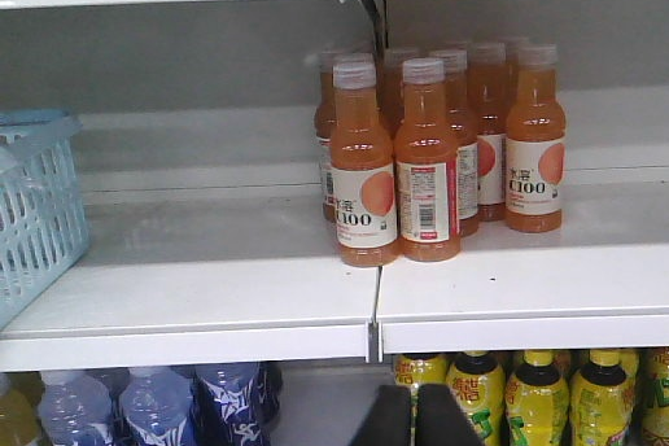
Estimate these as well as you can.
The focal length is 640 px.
- Hey, how wide's the orange drink bottles?
- 5.9 cm
- From end to end, how long is the orange drink bottles?
- 19.7 cm
